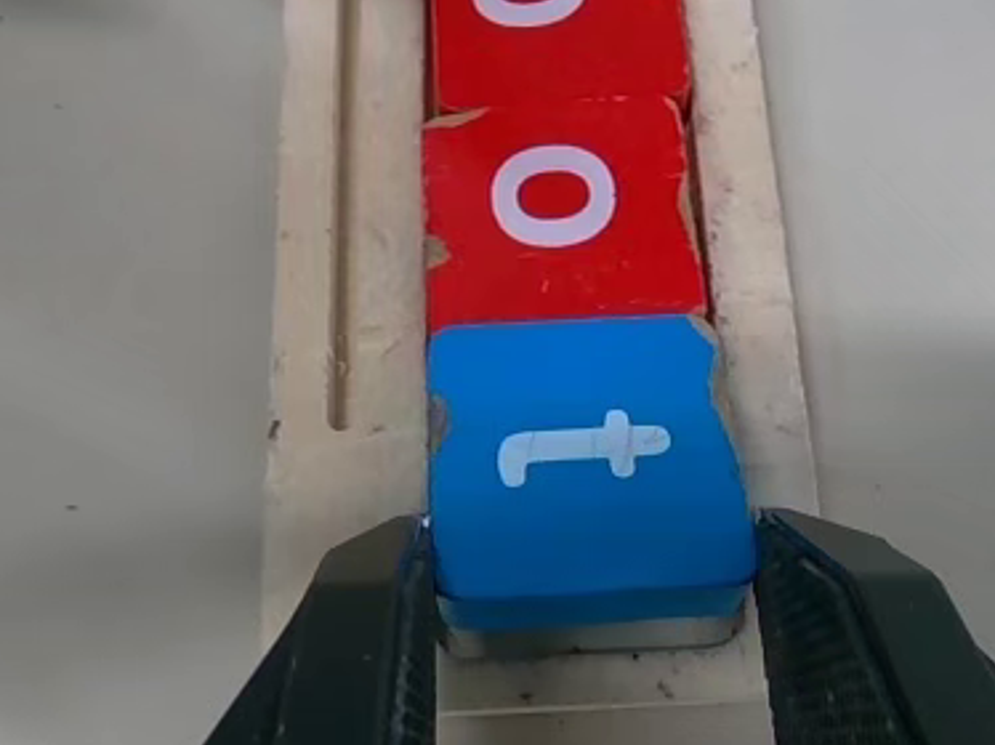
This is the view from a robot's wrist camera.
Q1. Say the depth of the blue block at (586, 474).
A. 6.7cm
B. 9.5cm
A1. B

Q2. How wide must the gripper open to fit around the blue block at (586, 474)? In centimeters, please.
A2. 2.8cm

